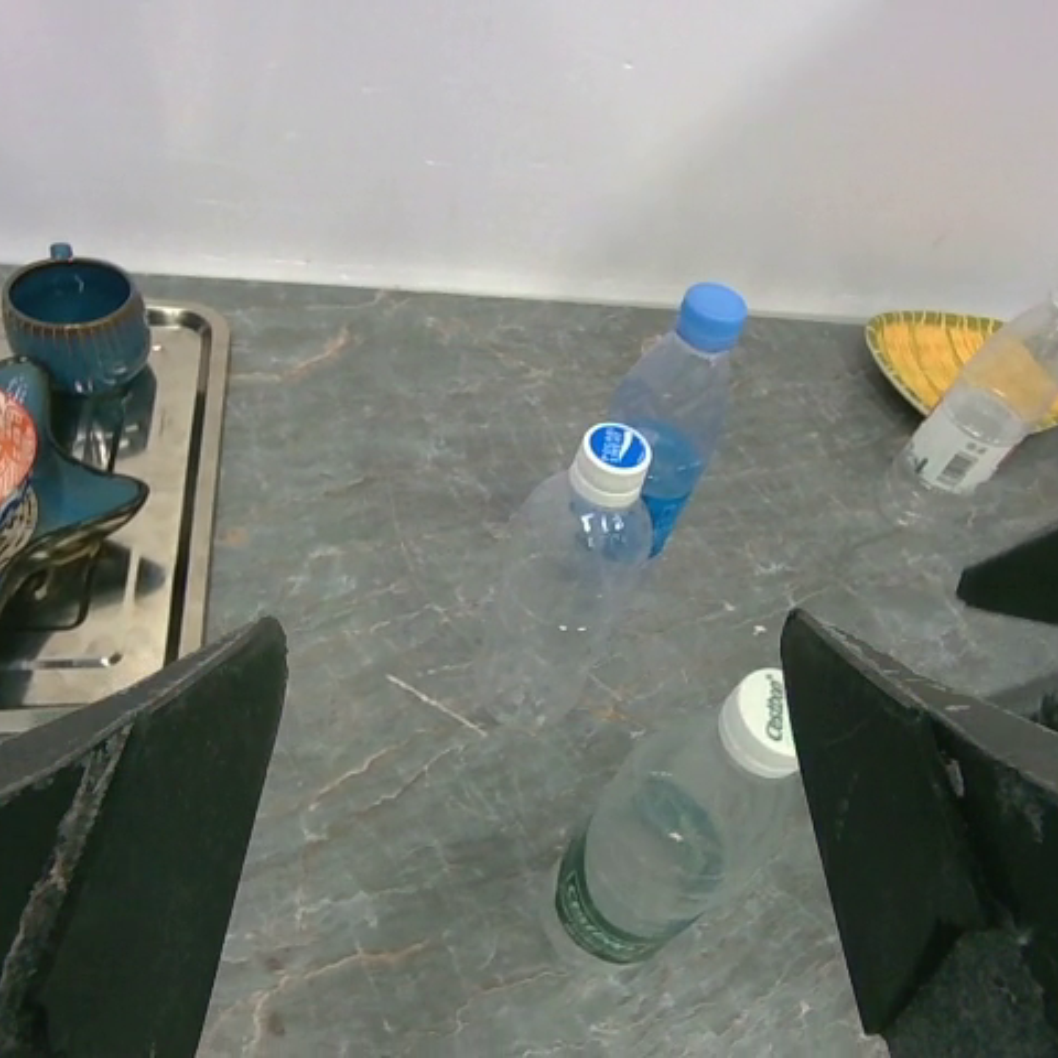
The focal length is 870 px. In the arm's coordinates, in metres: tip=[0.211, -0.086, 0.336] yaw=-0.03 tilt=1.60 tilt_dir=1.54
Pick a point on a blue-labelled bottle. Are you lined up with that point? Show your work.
Blue-labelled bottle: at (671, 395)
Where the gripper would land, going straight down: (374, 1034)
Offset right in the image ≈ 0.107 m
Offset up in the image ≈ 0.267 m
Image right, in the arm's axes = (cos(yaw), sin(yaw)) = (cos(-0.03), sin(-0.03)) = (1.000, -0.030)
Image up, in the arm's axes = (-sin(yaw), cos(yaw)) = (0.030, 1.000)
Move = offset right × image right + offset up × image up = 0.107 × (1.000, -0.030) + 0.267 × (0.030, 1.000) = (0.115, 0.264) m
Target = tip + move = (0.211, -0.086) + (0.115, 0.264) = (0.326, 0.178) m
Distance to move = √(0.115² + 0.264²) = 0.288 m
Lined up (within 0.02 m)? 0.288 ≥ 0.02, so no
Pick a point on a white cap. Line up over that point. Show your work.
White cap: at (754, 721)
Where the gripper would land, going straight down: (374, 1034)
Offset right in the image ≈ 0.093 m
Offset up in the image ≈ 0.048 m
Image right, in the arm's axes = (cos(yaw), sin(yaw)) = (cos(-0.03), sin(-0.03)) = (1.000, -0.030)
Image up, in the arm's axes = (-sin(yaw), cos(yaw)) = (0.030, 1.000)
Move = offset right × image right + offset up × image up = 0.093 × (1.000, -0.030) + 0.048 × (0.030, 1.000) = (0.094, 0.045) m
Target = tip + move = (0.211, -0.086) + (0.094, 0.045) = (0.305, -0.041) m
Distance to move = √(0.094² + 0.045²) = 0.104 m
Lined up before the move (within 0.02 m)? 0.104 ≥ 0.02, so no
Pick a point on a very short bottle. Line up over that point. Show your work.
Very short bottle: at (686, 827)
Where the gripper would land, going straight down: (374, 1034)
Offset right in the image ≈ 0.089 m
Offset up in the image ≈ 0.036 m
Image right, in the arm's axes = (cos(yaw), sin(yaw)) = (cos(-0.03), sin(-0.03)) = (1.000, -0.030)
Image up, in the arm's axes = (-sin(yaw), cos(yaw)) = (0.030, 1.000)
Move = offset right × image right + offset up × image up = 0.089 × (1.000, -0.030) + 0.036 × (0.030, 1.000) = (0.090, 0.033) m
Target = tip + move = (0.211, -0.086) + (0.090, 0.033) = (0.301, -0.053) m
Distance to move = √(0.090² + 0.033²) = 0.096 m
Lined up before the move (within 0.02 m)? 0.096 ≥ 0.02, so no
